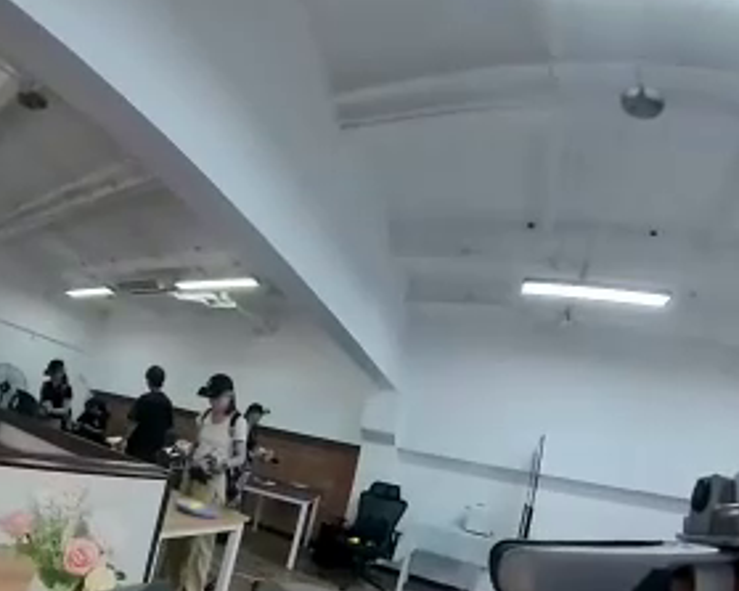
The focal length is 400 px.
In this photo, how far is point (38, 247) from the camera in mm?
4735

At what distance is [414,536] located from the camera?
3.748 m

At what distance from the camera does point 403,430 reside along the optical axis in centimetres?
456.3

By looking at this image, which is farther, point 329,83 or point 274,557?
point 274,557

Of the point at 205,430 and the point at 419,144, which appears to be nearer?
the point at 205,430

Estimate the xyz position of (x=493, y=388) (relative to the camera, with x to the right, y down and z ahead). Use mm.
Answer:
(1430, 990, 4640)

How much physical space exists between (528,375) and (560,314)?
0.758m

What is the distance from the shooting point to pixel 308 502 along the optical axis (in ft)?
12.111

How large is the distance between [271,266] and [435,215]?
2.086 m

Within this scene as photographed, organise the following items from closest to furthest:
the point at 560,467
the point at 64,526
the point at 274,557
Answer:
the point at 64,526 → the point at 274,557 → the point at 560,467

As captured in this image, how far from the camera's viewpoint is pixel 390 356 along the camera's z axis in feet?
13.883

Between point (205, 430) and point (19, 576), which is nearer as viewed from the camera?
point (19, 576)

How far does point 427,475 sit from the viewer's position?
4.342 metres

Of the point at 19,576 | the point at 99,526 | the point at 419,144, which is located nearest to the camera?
the point at 99,526

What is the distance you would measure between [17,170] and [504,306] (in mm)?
5690

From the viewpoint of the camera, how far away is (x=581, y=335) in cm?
474.4

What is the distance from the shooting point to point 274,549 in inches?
144.97

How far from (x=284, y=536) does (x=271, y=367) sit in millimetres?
2210

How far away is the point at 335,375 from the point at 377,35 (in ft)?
12.207

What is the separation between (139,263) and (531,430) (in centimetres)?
525.0

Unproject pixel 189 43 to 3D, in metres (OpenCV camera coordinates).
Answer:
(-0.608, -1.018, 1.395)

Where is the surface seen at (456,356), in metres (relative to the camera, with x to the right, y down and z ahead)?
(1.024, 0.679, 4.837)

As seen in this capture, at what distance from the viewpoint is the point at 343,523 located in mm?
3890
